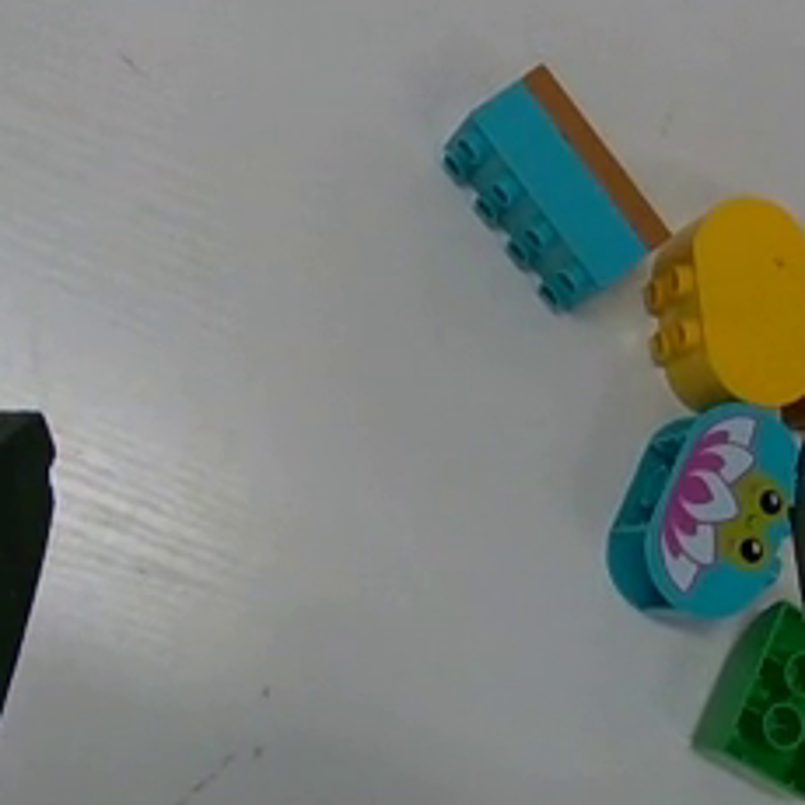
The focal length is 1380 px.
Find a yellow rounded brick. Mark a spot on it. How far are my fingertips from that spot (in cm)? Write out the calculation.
Where the fingertips would meet: at (412, 457), depth ≈ 14.9 cm
Yellow rounded brick: at (729, 281), depth ≈ 39.9 cm
Forward = object depth − fingertip depth = 39.9 − 14.9 = 25.0 cm
Right of the fingertips ≈ 8.2 cm
Down from the fingertips ≈ -2.3 cm
Total distance = √(forward² + right² + down²) = √(25.0² + 8.2² + (-2.3)²) = 26.4 cm
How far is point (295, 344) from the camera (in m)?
0.393
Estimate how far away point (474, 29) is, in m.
0.428
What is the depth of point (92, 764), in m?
0.356
